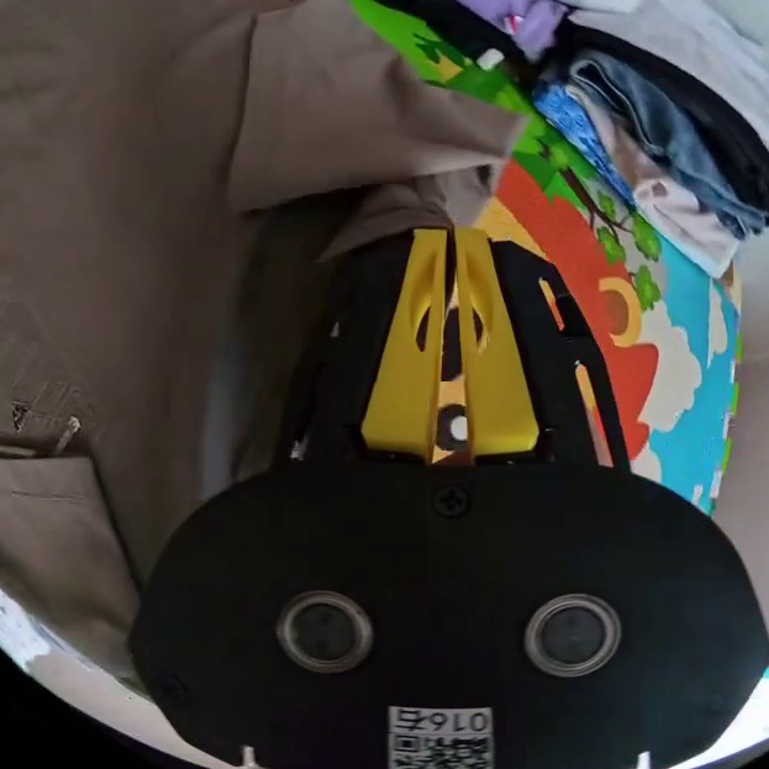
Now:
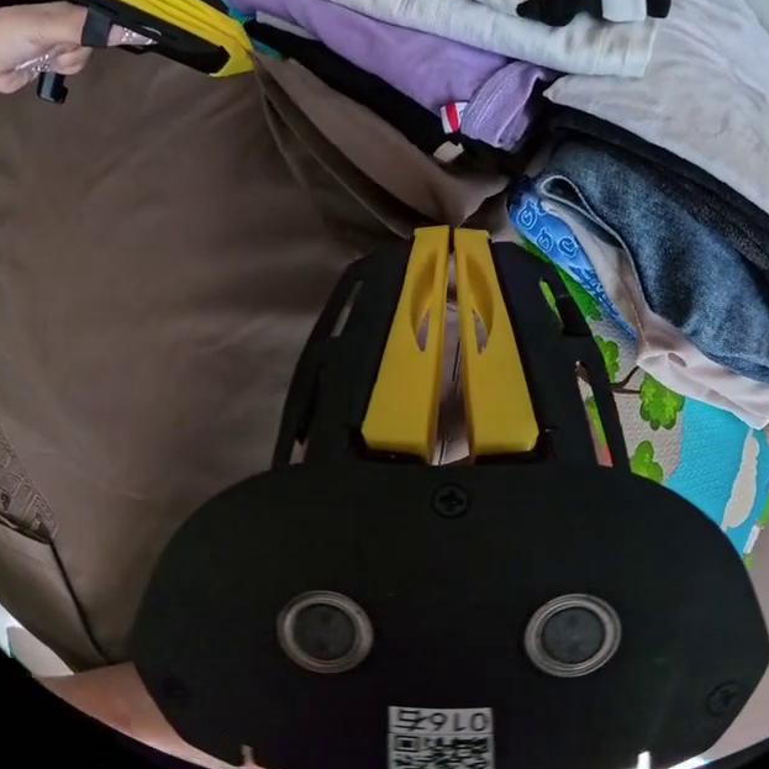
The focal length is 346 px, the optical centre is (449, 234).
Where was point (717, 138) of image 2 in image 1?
[678, 50]
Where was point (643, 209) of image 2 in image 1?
[637, 83]
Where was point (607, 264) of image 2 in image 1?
[608, 131]
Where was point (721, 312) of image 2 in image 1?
[689, 148]
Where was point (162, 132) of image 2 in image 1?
[258, 15]
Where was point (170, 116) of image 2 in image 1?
[263, 5]
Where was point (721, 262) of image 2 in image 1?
[683, 123]
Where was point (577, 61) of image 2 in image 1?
out of view
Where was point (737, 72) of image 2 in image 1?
[685, 19]
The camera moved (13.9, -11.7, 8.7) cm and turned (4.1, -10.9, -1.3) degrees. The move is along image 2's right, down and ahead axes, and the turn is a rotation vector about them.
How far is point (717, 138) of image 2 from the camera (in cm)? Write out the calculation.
Match in image 1: (678, 50)
Lens distortion: too large to triangulate
Estimated depth ≈ 17.8 cm
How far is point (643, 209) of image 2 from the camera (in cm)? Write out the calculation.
Match in image 1: (637, 83)
Lens distortion: too large to triangulate
Estimated depth ≈ 20.5 cm
